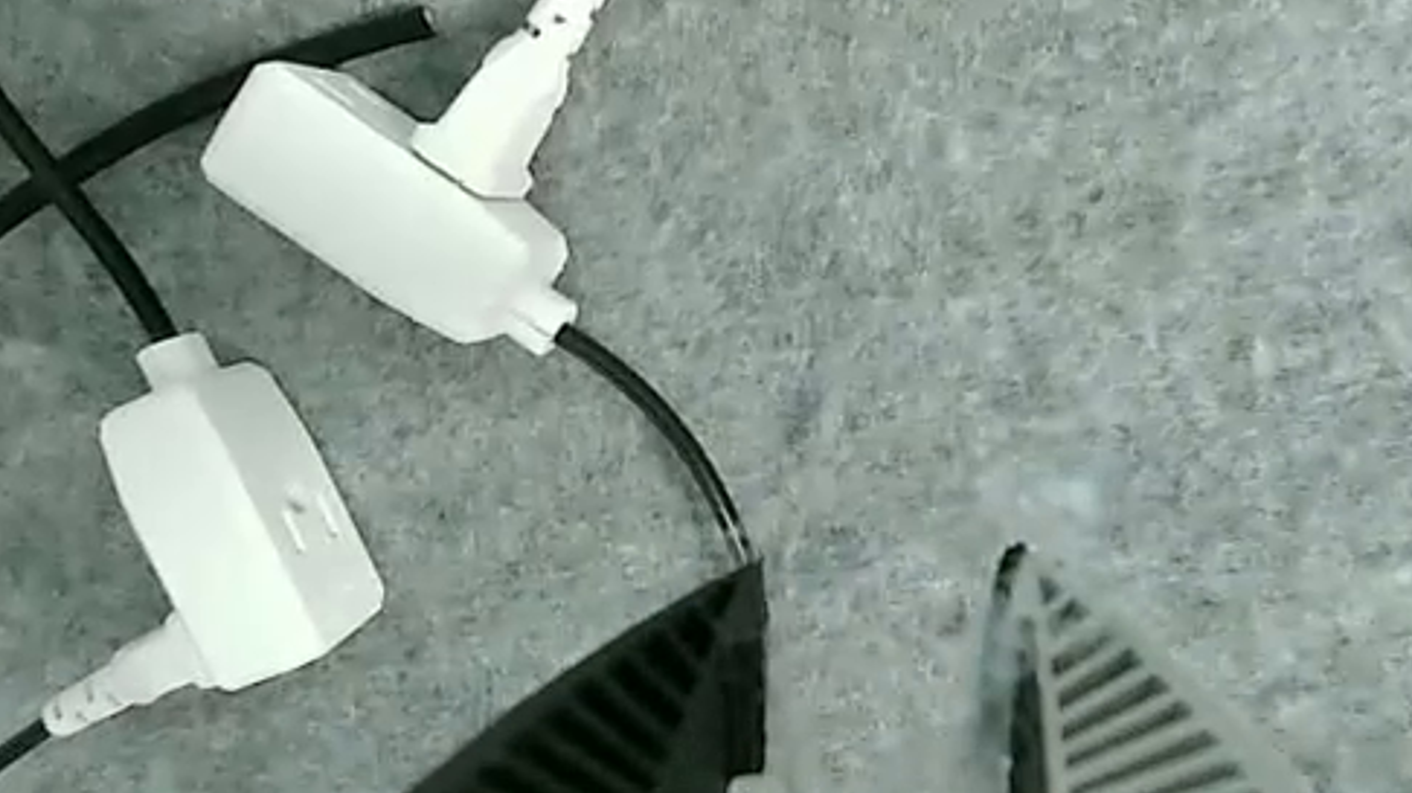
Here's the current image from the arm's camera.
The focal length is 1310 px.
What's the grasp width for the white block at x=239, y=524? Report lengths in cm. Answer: About 3 cm.
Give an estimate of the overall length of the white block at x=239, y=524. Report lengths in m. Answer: About 0.05 m.
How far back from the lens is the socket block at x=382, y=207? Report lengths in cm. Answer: About 19 cm.
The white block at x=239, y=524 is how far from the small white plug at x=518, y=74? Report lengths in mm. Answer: About 82 mm.
